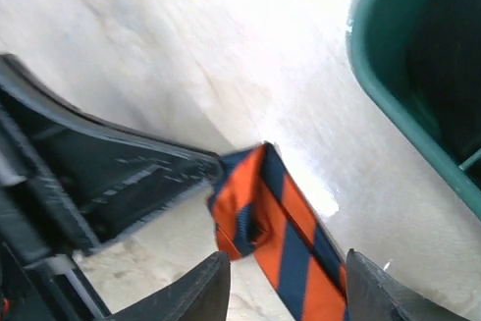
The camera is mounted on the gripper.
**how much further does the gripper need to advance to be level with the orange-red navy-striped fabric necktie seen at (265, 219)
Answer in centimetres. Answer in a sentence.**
Projected onto the approach axis, the distance from the fingertips to the orange-red navy-striped fabric necktie seen at (265, 219) comes to 6.4 cm.

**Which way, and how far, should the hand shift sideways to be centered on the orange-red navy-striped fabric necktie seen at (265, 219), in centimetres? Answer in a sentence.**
The TCP must translate sideways to align with the orange-red navy-striped fabric necktie seen at (265, 219), by 1.3 cm to the left.

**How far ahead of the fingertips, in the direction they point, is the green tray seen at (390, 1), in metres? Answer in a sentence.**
In the pointing direction, the distance still to close between the jaws and the green tray seen at (390, 1) is 0.055 m.

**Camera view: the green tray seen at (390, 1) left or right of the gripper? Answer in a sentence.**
The lateral correction needed for the green tray seen at (390, 1) is to the right.

